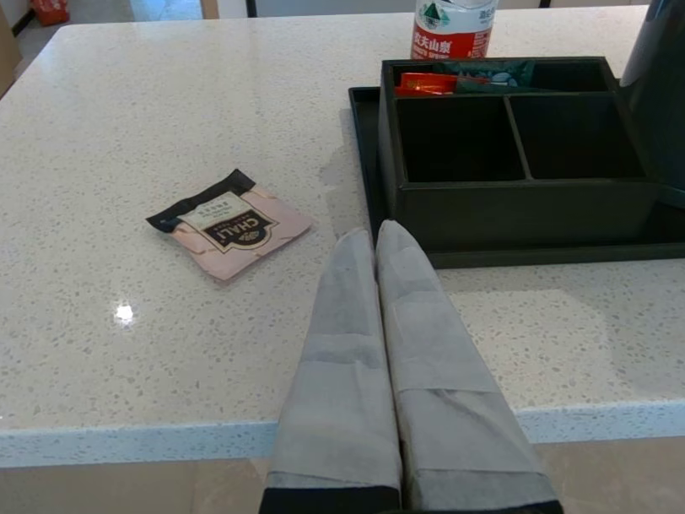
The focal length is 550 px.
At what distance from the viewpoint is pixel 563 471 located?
1118 mm

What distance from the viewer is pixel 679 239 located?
372 mm

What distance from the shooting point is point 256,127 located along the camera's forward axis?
0.500m

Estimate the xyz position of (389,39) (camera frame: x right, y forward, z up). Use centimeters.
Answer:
(5.1, 61.7, 24.0)

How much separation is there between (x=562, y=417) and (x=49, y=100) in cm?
53.6

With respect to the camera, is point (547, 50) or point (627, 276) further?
point (547, 50)

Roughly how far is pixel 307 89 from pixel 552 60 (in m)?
0.243

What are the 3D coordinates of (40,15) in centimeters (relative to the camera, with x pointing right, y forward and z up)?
(-155.1, 278.4, 123.6)

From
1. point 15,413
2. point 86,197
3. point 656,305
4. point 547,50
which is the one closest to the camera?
point 15,413

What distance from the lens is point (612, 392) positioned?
0.985ft

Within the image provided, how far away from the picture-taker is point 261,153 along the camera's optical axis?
1.542 ft

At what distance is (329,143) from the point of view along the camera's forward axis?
47.7 cm

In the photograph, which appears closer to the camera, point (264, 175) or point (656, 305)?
point (656, 305)

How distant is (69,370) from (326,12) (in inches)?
65.14

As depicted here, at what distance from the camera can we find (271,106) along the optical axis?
1.717 feet

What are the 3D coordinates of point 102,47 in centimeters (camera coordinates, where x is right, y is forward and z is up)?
(-27.5, 62.5, 23.9)

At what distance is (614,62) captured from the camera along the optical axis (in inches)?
24.15

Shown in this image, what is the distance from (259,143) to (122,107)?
0.510ft

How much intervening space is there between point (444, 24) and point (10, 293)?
1.146ft

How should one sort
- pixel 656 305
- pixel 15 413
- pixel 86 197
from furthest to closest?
pixel 86 197 → pixel 656 305 → pixel 15 413

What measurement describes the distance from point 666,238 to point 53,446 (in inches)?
15.83

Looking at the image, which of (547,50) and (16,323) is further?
(547,50)

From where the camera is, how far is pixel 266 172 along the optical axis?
0.450 meters
